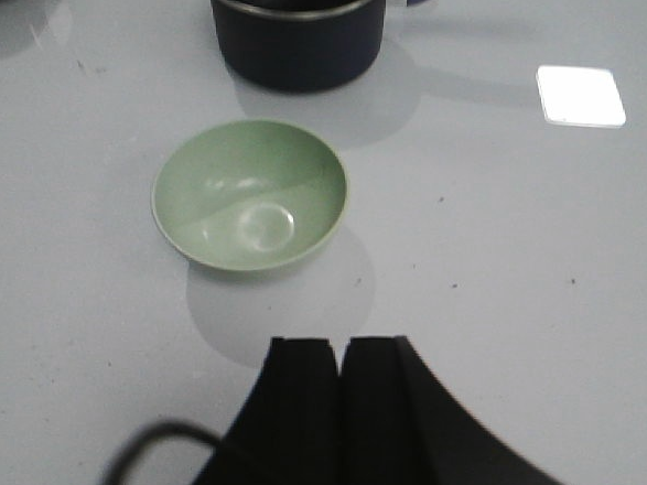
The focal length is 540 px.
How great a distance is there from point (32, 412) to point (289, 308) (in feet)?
0.57

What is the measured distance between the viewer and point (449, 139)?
48.1cm

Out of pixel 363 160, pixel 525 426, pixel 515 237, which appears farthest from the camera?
pixel 363 160

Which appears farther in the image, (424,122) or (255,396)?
(424,122)

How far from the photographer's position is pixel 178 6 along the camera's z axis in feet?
1.89

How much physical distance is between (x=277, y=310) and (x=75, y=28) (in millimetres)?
379

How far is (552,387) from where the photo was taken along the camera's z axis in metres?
0.36

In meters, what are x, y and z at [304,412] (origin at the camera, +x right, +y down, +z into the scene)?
(-0.003, 0.027, 0.087)

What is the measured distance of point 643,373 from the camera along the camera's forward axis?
1.207 feet

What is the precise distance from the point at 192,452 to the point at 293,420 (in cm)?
28.2

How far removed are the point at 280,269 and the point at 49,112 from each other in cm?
28.2

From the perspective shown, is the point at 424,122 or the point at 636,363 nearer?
the point at 636,363

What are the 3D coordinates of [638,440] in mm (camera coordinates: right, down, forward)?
(198, 124, 344)

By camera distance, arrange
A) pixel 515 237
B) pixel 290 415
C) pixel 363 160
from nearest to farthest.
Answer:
pixel 290 415 → pixel 515 237 → pixel 363 160

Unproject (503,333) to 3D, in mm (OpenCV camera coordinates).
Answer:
(126, 64, 382)

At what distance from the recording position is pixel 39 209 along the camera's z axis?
1.410 feet

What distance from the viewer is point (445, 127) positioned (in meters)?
0.49

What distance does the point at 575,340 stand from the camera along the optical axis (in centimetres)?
38.0

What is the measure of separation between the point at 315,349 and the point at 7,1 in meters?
0.63

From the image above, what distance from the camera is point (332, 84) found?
50.2cm

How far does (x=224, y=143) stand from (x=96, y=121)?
0.14m

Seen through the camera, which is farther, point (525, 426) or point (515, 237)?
point (515, 237)

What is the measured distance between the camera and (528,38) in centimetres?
56.1
